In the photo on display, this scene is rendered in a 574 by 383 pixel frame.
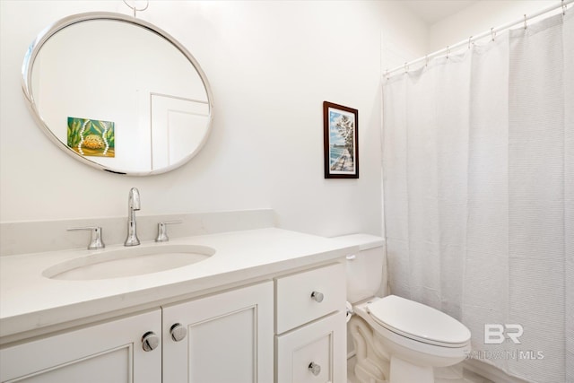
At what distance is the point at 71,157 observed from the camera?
0.91m

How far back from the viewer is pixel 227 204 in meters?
1.24

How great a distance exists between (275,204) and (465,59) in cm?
141

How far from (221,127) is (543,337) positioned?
187cm

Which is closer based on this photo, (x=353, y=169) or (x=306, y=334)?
(x=306, y=334)

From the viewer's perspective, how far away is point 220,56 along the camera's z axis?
1231 millimetres

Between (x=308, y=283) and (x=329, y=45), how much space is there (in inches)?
59.3

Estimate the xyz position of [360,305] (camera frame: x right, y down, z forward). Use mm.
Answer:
(442, 681, 1555)

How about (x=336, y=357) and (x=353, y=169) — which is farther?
(x=353, y=169)

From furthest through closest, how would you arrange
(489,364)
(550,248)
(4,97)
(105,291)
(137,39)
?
(489,364) → (550,248) → (137,39) → (4,97) → (105,291)

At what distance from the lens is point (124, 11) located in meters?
1.01

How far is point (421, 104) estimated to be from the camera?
1757 millimetres

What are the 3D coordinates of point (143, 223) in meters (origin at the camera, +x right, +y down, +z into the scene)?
(-0.56, 0.13, 1.01)

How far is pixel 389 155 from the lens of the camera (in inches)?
77.0

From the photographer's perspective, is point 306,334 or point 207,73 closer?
point 306,334

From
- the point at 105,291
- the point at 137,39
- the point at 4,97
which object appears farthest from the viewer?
the point at 137,39

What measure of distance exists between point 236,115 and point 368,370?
161cm

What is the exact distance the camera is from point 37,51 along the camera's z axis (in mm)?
854

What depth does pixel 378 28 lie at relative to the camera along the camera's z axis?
1972 millimetres

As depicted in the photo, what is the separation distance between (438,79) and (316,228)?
1.24 metres

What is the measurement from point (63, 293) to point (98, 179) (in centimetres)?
56

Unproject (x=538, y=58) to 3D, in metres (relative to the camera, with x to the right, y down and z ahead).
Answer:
(1.25, -0.66, 1.29)

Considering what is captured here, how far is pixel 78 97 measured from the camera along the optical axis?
36.1 inches
